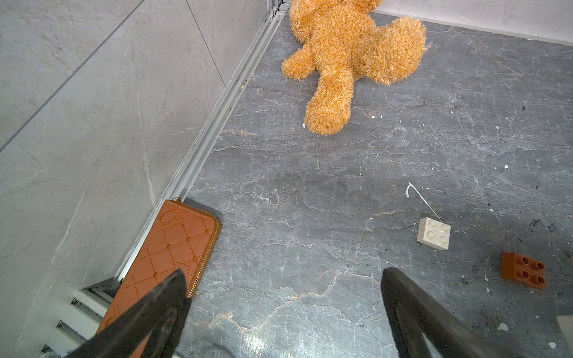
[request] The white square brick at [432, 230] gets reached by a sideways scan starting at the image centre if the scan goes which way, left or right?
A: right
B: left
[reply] A
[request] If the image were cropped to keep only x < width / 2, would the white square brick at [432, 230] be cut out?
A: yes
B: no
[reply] A
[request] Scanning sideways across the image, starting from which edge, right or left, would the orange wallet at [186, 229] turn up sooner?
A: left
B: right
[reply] A
